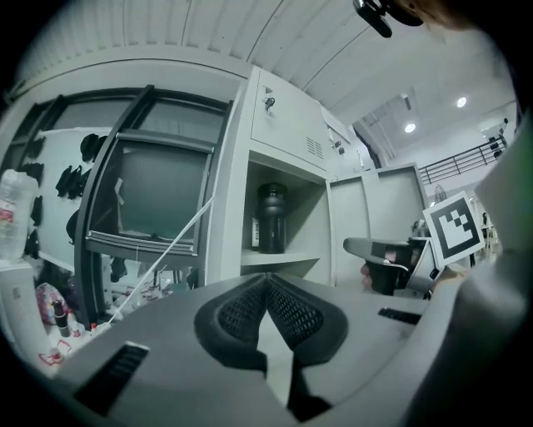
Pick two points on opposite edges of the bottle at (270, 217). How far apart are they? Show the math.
Real size ≈ 7.9 cm
Opposite edges: (255, 217), (285, 218)
Size in pixels = √((285 - 255)² + (218 - 217)²) = 30 px
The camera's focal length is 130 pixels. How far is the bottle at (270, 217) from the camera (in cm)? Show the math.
Distance from the camera = focal length × real size / size in pixels = 130 × 7.9 / 30 = 34.2 cm
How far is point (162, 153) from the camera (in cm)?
82.1
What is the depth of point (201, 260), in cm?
76.9
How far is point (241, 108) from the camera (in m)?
0.270
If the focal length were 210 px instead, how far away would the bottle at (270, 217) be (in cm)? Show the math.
Distance from the camera = focal length × real size / size in pixels = 210 × 7.9 / 30 = 55.3 cm
